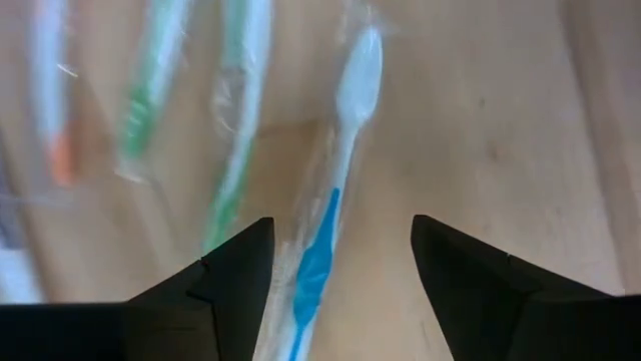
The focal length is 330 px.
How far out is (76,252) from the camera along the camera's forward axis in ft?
0.459

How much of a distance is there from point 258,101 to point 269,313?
88 millimetres

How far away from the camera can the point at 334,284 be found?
0.137 metres

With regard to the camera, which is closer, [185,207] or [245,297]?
[245,297]

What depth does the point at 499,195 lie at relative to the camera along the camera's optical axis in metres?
0.128

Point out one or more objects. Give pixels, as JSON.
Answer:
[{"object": "clear-wrapped blue-and-white toothbrush", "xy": [328, 213]}]

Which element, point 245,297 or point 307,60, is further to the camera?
point 307,60

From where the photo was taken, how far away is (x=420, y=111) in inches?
4.88

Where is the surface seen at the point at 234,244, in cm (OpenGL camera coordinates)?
(-2.1, -1.7, -8.2)

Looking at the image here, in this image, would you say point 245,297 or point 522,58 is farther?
point 522,58

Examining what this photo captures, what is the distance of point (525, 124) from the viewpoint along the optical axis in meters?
0.123

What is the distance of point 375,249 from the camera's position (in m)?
0.134

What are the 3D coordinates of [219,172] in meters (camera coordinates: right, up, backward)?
(-0.039, 0.002, -0.131)

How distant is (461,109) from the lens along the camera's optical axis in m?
0.123

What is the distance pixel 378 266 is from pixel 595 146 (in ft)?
0.311

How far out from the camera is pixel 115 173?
13.3cm

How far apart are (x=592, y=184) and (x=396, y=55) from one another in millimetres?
91

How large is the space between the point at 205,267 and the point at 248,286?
12 mm
